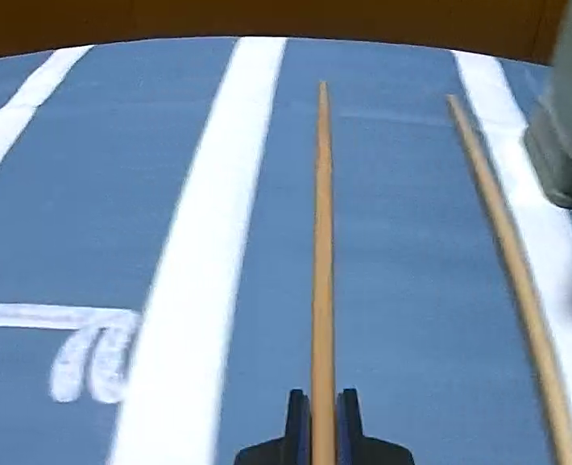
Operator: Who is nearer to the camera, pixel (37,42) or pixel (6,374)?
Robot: pixel (6,374)
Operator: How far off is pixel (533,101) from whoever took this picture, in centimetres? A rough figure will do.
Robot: 25 cm
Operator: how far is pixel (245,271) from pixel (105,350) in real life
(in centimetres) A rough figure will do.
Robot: 5 cm
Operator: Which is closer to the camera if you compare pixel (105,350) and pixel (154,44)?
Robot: pixel (105,350)
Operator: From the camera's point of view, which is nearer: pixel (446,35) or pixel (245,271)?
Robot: pixel (245,271)
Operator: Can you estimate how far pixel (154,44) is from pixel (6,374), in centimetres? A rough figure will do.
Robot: 23 cm
